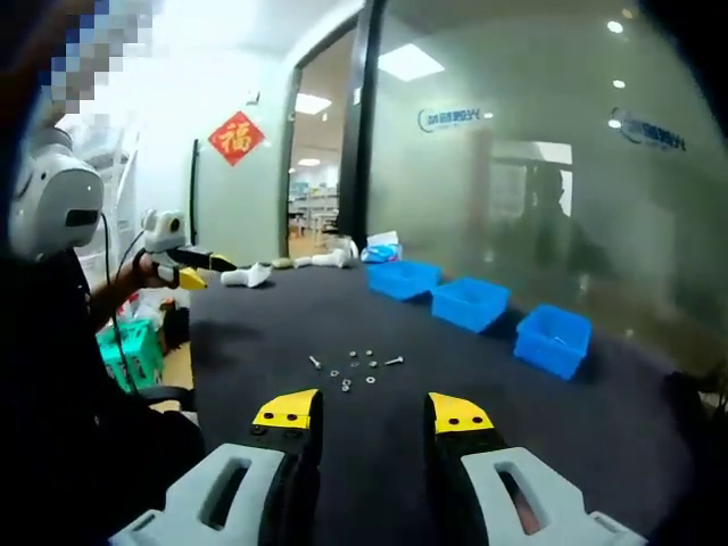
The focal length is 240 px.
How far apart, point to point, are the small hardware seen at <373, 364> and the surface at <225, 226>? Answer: Approximately 171.7 cm
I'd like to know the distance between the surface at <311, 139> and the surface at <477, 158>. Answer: Approximately 147.0 cm
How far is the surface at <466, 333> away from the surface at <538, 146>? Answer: Approximately 52.1 cm
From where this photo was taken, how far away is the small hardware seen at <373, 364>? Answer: Approximately 30.3 cm
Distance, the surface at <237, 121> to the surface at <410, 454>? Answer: Approximately 203.1 cm
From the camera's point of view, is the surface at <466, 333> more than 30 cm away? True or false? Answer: True
